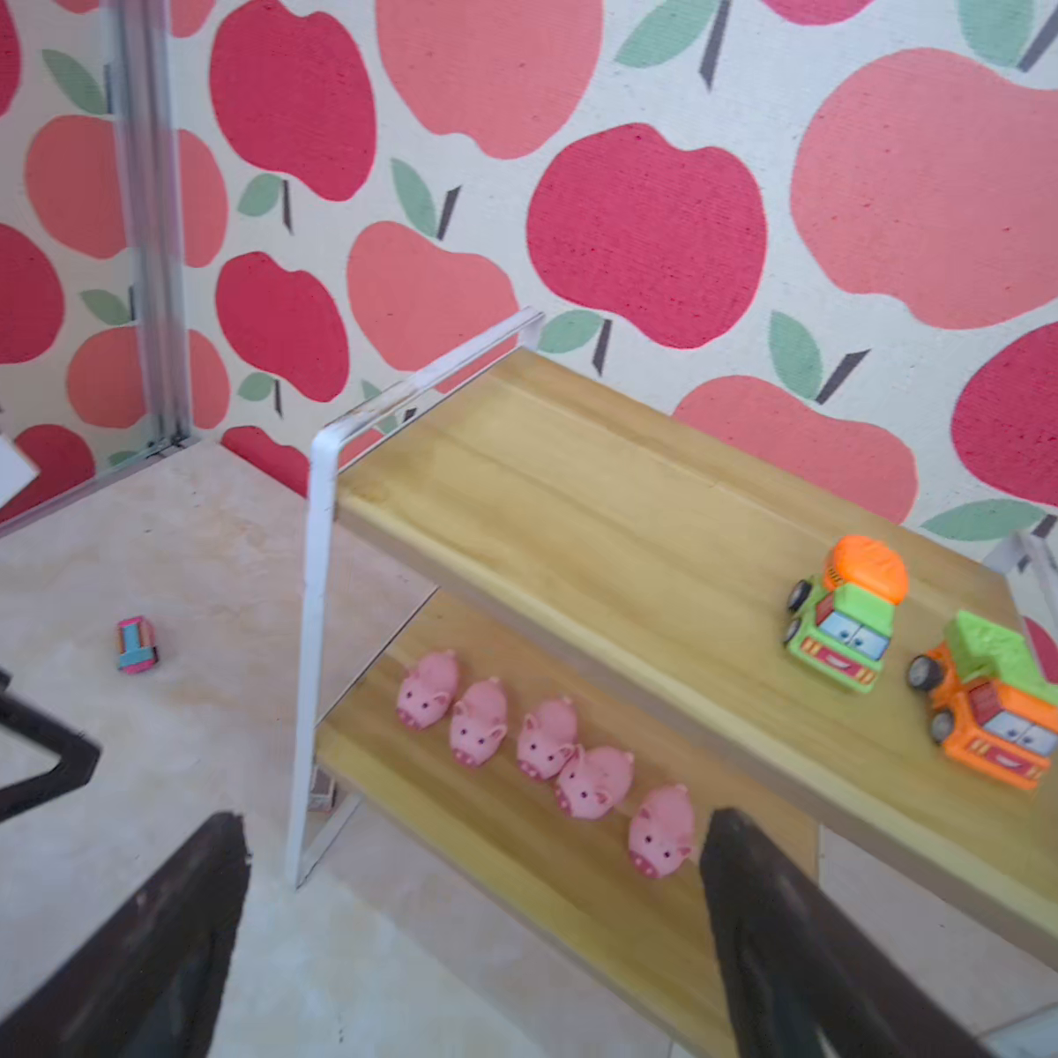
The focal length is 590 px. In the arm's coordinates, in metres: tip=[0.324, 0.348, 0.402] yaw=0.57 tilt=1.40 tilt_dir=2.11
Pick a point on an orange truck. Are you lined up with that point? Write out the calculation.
Orange truck: pixel (997, 725)
Where the gripper would land, going straight down: (415, 969)
Error right in the image ≈ 0.185 m
Error up in the image ≈ 0.069 m
Image right, in the arm's axes = (cos(yaw), sin(yaw)) = (cos(0.57), sin(0.57)) = (0.842, 0.540)
Image up, in the arm's axes = (-sin(yaw), cos(yaw)) = (-0.540, 0.842)
Move = error right * image right + error up * image up = 0.185 * (0.842, 0.540) + 0.069 * (-0.540, 0.842) = (0.119, 0.158) m
New position = tip + move = (0.324, 0.348) + (0.119, 0.158) = (0.443, 0.506) m
Distance to move = sqrt(0.119^2 + 0.158^2) = 0.198 m
Lined up (within 0.02 m)? 0.198 >= 0.02, so no
